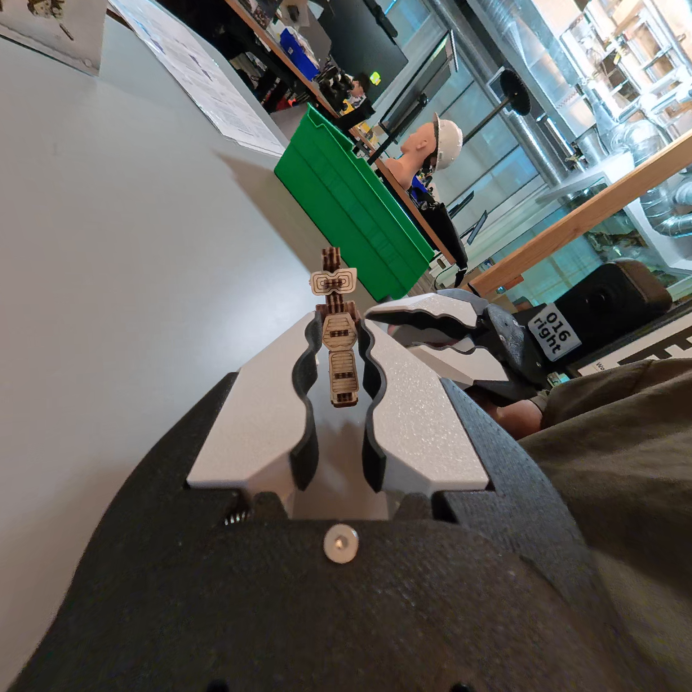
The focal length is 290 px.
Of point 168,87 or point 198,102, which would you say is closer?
point 168,87

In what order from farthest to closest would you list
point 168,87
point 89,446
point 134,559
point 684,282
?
point 684,282
point 168,87
point 89,446
point 134,559

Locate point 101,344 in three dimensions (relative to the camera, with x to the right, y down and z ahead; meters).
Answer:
(-0.117, -0.001, 0.139)

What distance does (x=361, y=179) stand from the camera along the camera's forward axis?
0.41 metres

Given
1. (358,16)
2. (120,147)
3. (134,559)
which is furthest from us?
(358,16)

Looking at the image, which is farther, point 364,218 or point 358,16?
point 358,16

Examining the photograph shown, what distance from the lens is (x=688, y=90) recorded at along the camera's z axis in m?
2.06

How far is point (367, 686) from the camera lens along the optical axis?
0.04 m

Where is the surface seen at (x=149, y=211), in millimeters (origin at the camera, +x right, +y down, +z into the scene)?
(-142, -97, 210)

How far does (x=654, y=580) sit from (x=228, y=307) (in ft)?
1.02

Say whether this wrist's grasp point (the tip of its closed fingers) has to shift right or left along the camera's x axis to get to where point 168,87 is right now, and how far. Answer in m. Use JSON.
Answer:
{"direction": "left", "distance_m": 0.212}

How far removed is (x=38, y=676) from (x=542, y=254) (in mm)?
3071

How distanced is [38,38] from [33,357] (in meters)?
0.27

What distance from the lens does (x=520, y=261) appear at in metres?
2.52

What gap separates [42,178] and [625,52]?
5.04 m

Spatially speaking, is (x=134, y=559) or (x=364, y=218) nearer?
(x=134, y=559)

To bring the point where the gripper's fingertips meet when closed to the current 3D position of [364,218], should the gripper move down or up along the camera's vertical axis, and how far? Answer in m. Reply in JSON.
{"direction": "up", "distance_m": 0.174}

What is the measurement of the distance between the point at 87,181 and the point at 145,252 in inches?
2.20

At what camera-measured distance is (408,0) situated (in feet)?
16.10

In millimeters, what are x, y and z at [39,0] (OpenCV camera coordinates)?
(-213, -239, 201)

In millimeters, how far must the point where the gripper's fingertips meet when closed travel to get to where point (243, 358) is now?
89

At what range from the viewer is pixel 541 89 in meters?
3.92

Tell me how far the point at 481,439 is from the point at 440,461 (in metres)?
0.01

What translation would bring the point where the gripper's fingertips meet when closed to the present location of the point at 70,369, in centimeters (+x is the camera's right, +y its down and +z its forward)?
(-11.9, 2.5, -2.8)

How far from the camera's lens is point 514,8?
11.800 feet

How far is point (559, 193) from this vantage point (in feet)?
14.46

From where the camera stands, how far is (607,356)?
653mm
